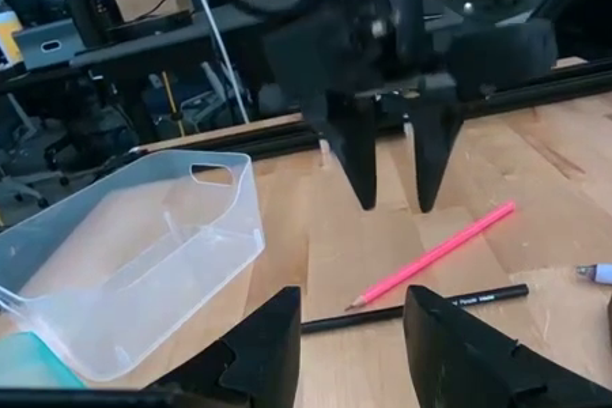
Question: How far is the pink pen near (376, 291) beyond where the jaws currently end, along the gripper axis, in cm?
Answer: 18.2

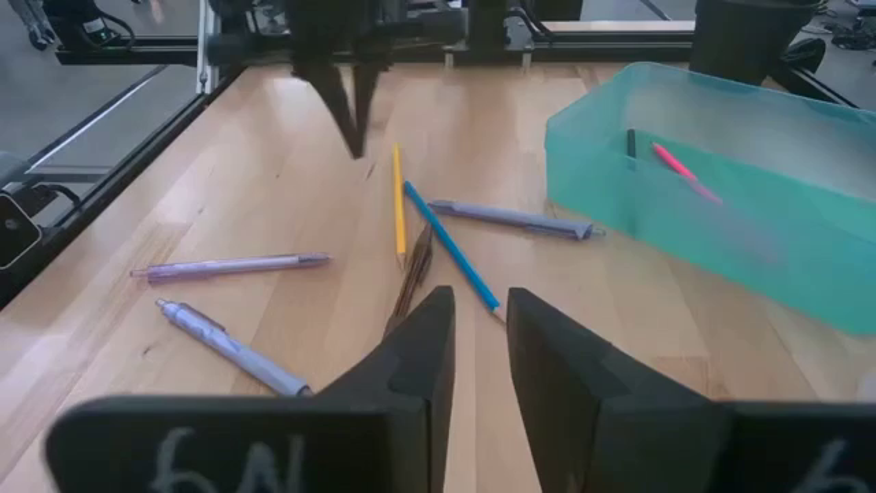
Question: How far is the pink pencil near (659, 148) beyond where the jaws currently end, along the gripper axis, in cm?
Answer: 35.1

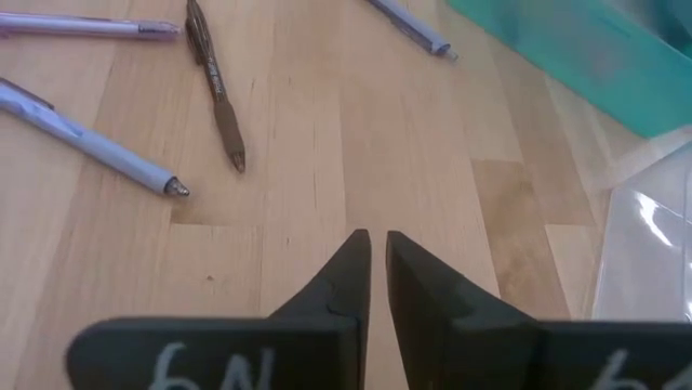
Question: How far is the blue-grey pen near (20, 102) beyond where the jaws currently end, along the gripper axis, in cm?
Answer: 8.8

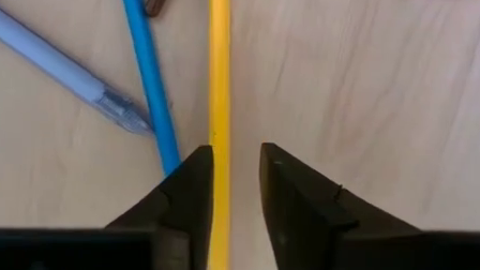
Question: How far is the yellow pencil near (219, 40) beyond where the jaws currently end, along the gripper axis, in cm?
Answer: 2.9

